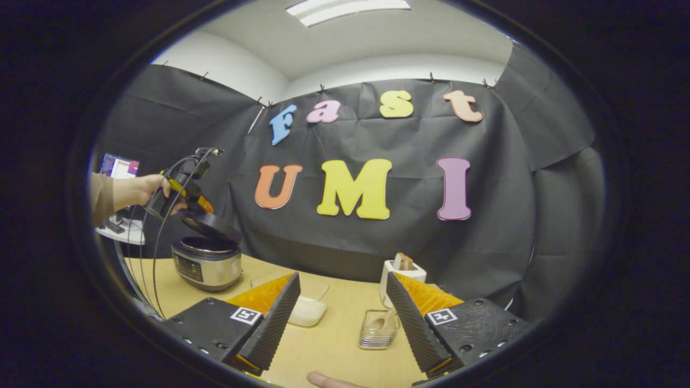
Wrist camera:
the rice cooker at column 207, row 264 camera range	376mm.
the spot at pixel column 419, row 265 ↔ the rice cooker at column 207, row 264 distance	798mm.
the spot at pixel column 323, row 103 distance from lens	1022mm.
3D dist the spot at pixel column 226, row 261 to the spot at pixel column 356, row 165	724mm.
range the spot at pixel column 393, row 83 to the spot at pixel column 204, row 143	1425mm.
